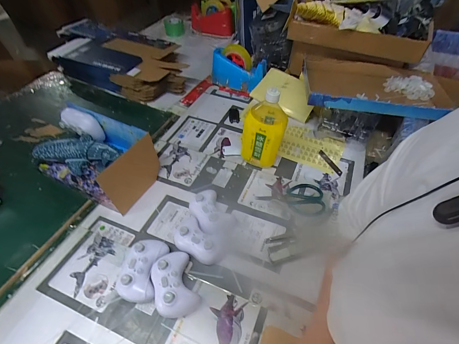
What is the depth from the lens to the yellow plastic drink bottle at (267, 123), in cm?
57.2
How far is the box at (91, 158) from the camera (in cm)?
56.3
